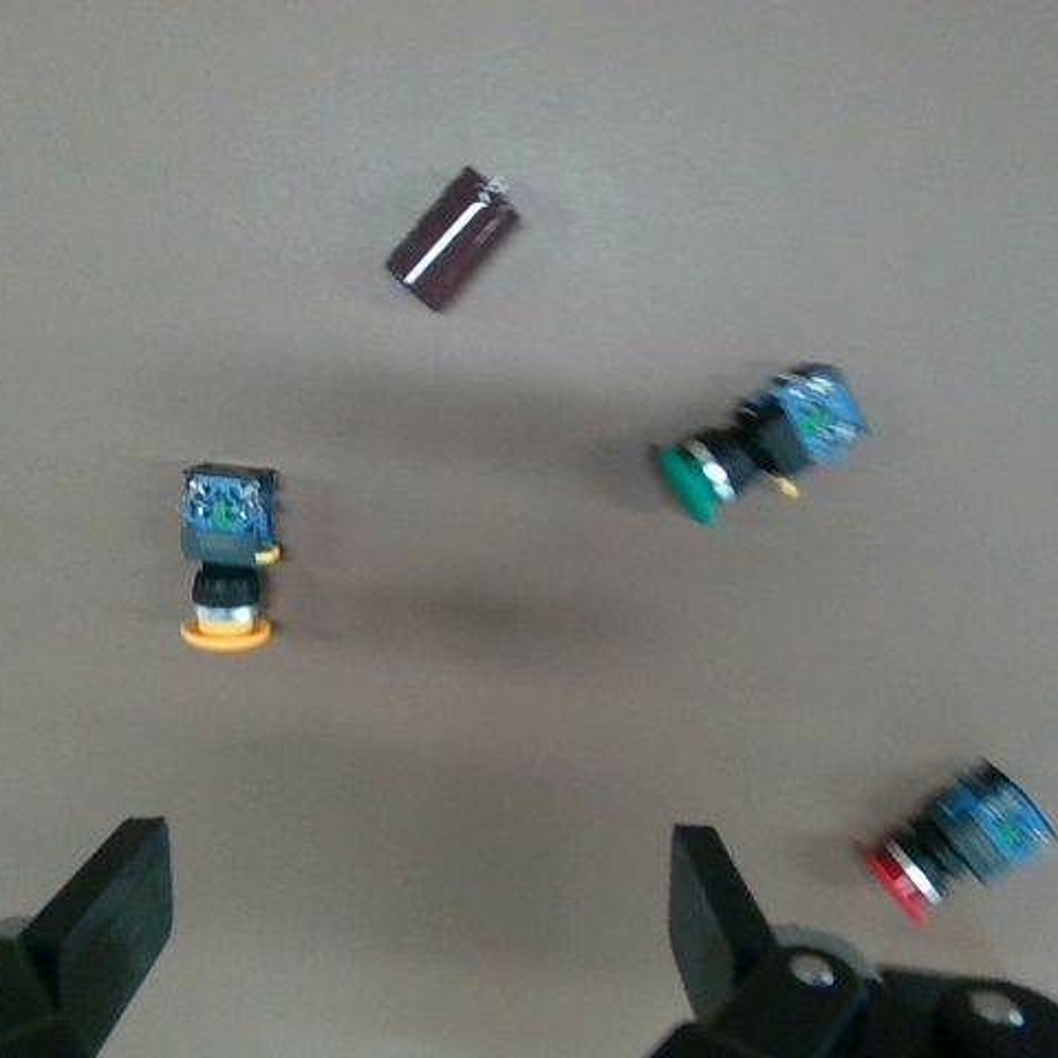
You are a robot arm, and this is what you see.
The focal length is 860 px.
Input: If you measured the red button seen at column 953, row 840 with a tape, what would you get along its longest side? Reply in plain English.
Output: Roughly 7.8 centimeters.
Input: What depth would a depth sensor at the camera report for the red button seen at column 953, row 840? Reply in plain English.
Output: 39.7 centimeters, roughly.
